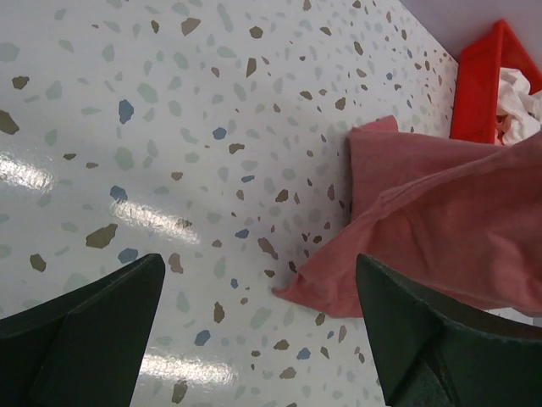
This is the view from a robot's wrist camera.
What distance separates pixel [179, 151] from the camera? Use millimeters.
Roughly 308 millimeters.
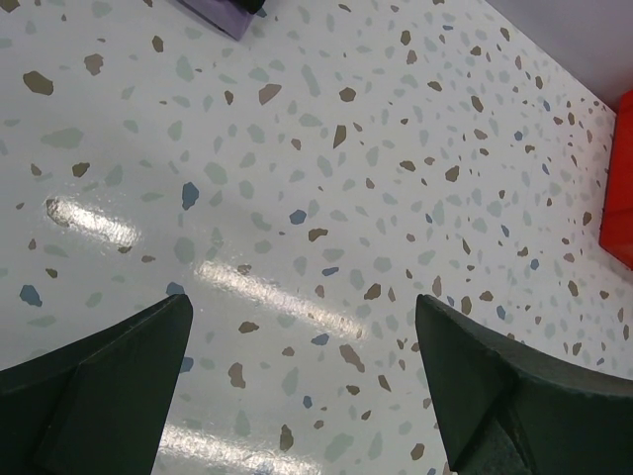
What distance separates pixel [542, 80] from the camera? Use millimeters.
Roughly 507 millimeters.
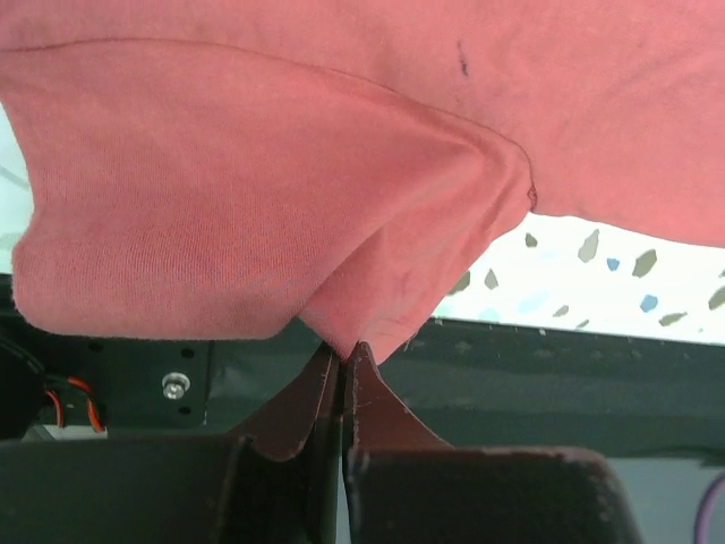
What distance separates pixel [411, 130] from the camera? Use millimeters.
Roughly 170 millimeters.
